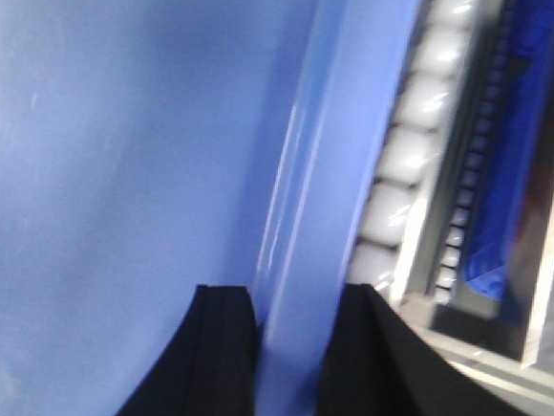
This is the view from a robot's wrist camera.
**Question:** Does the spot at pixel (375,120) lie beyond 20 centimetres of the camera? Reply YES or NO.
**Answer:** NO

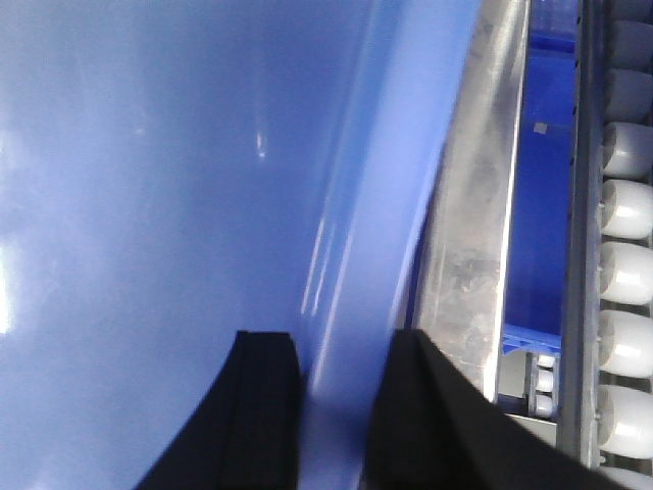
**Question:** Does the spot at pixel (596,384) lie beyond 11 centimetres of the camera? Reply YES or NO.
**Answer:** YES

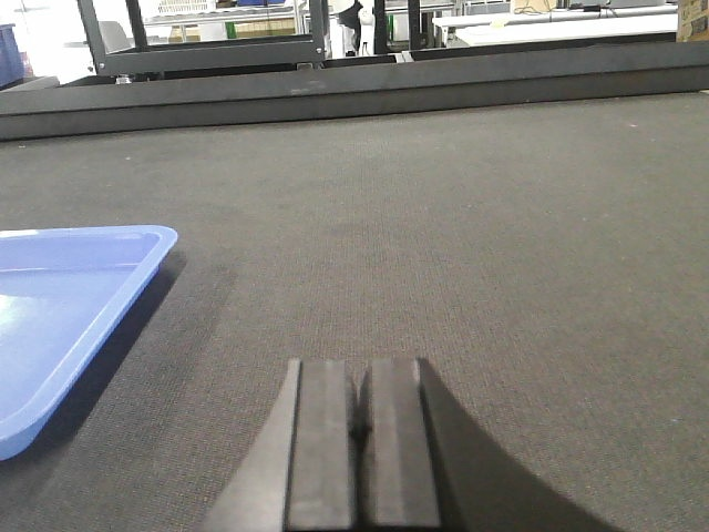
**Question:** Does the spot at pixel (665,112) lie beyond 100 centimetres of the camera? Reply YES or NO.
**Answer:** NO

